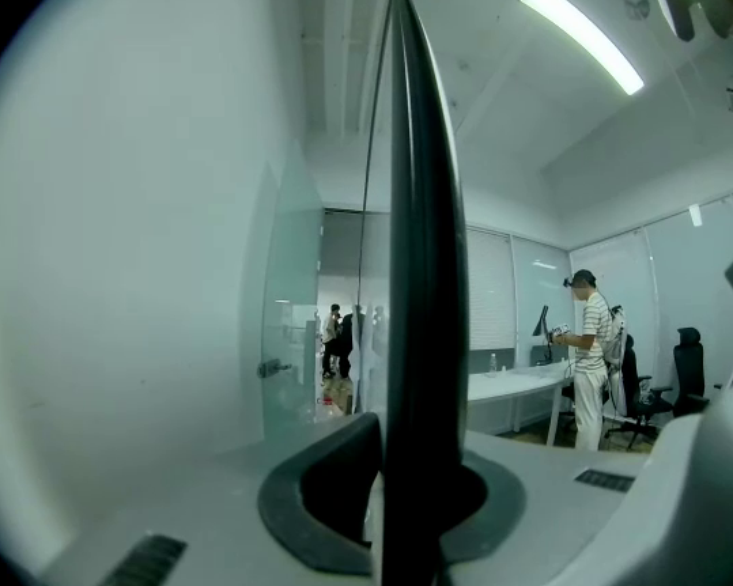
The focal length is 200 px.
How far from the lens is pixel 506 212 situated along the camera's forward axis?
6.664ft

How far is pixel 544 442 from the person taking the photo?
131.7 cm

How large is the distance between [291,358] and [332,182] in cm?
161.3

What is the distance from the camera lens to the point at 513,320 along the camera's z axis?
185.5cm

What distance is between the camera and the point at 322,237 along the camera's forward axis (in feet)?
6.407

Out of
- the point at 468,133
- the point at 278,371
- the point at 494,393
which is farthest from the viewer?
the point at 468,133

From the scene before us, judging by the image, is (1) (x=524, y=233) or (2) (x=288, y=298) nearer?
(2) (x=288, y=298)

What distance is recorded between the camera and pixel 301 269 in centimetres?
134.6

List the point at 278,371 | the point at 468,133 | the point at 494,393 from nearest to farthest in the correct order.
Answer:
the point at 278,371 → the point at 494,393 → the point at 468,133

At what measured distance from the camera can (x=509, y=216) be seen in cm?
202.6

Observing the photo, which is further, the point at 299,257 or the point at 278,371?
the point at 299,257

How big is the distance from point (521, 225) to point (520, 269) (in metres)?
0.587

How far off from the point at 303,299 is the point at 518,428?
8.541ft

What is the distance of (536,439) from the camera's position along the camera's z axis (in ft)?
4.591

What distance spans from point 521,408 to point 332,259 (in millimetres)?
2629

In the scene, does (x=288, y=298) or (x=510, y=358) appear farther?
(x=510, y=358)

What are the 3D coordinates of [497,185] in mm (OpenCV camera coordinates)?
(1544, -1345, 2074)

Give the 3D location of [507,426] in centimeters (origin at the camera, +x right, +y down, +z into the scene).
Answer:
(155.9, 147.6, 168.8)

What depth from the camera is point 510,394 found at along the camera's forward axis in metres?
1.111

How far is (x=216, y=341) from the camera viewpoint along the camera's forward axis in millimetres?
764

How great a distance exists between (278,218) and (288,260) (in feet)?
0.843

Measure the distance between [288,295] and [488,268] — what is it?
1890mm

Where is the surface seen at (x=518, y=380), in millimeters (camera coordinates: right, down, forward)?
(1302, 736, 1386)
